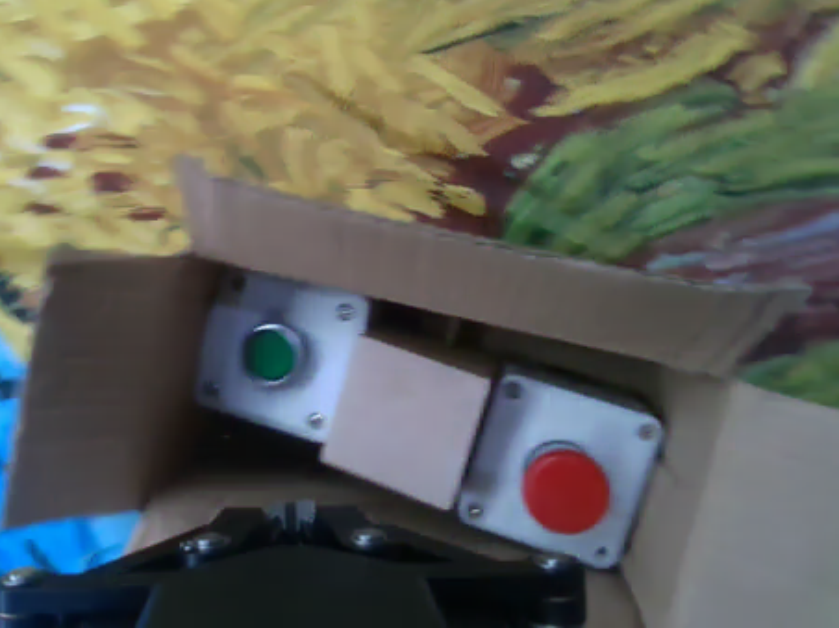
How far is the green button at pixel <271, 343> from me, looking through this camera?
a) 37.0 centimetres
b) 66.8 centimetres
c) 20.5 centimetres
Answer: a)
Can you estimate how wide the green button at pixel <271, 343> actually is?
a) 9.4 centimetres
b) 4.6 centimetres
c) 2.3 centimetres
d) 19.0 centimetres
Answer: c)
